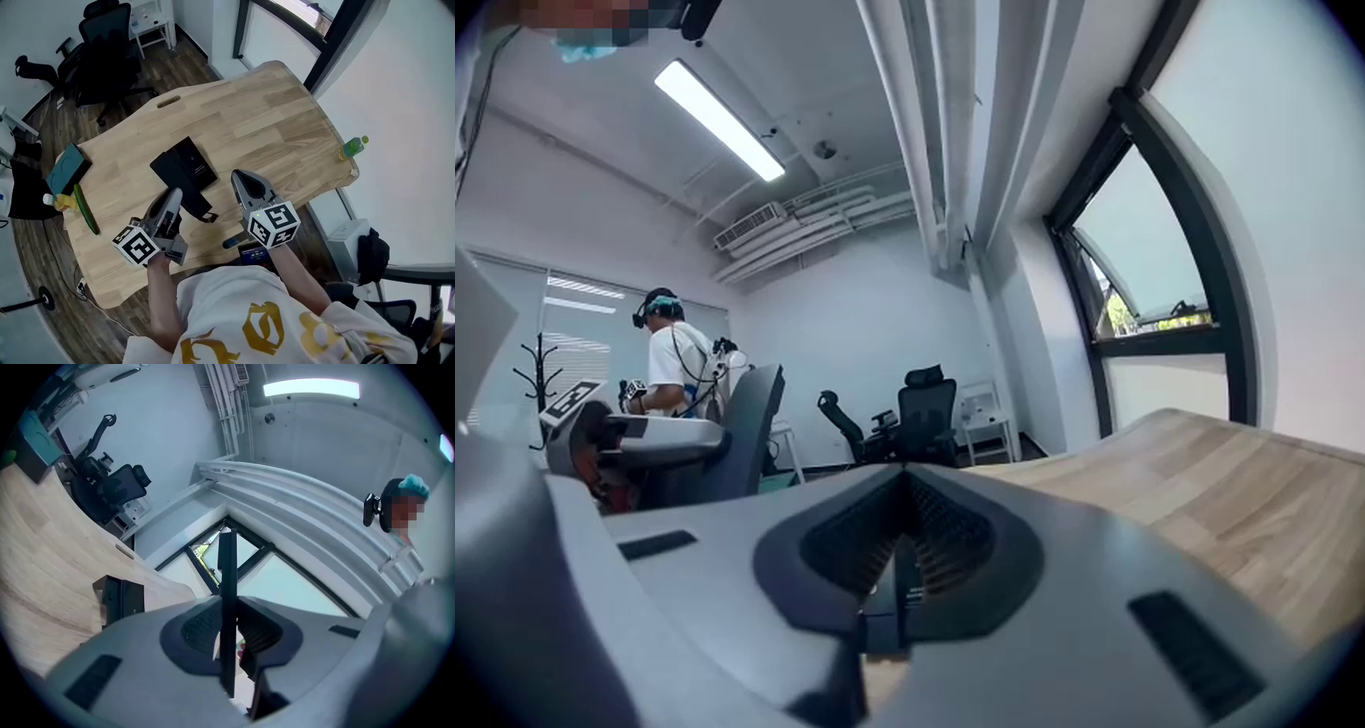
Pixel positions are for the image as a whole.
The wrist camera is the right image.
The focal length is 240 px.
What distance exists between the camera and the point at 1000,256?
1.654 metres

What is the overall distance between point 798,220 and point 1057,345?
2596 millimetres

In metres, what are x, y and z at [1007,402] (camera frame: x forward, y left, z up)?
(1.898, -0.808, -0.318)

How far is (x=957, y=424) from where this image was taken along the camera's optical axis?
2.353m

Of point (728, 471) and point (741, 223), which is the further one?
point (741, 223)

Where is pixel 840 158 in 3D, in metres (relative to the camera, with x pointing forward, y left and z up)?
(1.828, 0.680, 2.043)

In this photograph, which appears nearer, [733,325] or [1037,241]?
[1037,241]

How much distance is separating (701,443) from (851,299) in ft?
8.608

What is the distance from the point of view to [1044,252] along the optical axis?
1.255m

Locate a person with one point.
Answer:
[671,364]

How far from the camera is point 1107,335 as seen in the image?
1166 millimetres

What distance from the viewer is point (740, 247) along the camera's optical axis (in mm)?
2159

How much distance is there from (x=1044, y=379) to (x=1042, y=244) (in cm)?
85.2

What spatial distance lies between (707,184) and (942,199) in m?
2.528

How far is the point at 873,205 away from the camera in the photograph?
2056mm

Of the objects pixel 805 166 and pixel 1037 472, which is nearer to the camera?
pixel 1037 472

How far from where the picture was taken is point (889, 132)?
166.8 cm

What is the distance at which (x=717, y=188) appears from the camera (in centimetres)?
173.2
